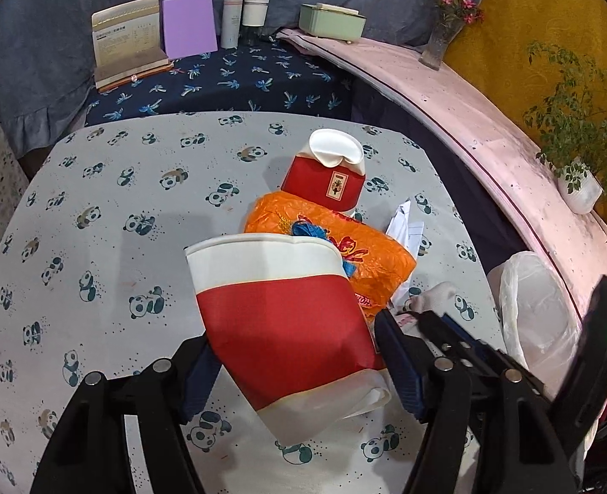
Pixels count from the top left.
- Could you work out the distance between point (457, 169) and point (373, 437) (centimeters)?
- 58.9 cm.
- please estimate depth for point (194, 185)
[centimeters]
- 26.9 cm.
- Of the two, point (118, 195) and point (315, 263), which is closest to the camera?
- Point (315, 263).
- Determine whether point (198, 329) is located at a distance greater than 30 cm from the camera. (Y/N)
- N.
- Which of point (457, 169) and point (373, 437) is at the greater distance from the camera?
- Point (457, 169).
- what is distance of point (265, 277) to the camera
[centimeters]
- 10.0 cm.
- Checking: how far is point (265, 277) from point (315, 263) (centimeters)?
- 2.4 cm.
